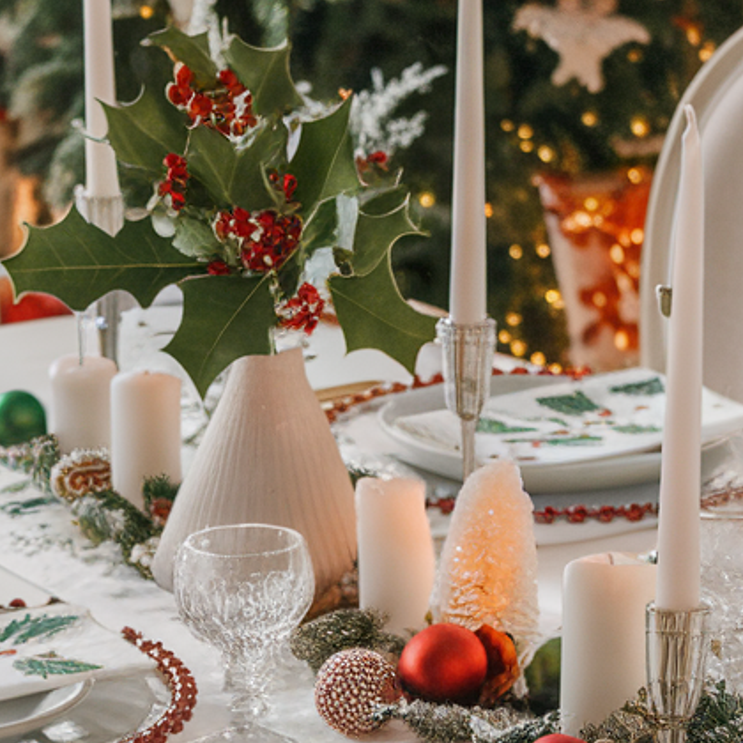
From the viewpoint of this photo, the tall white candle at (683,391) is 1.7 meters away.
